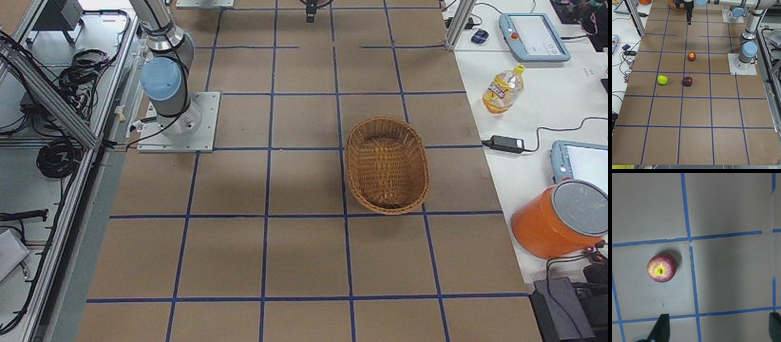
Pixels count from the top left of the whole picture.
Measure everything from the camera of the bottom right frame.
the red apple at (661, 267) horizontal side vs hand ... left
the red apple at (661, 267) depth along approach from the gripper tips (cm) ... 25
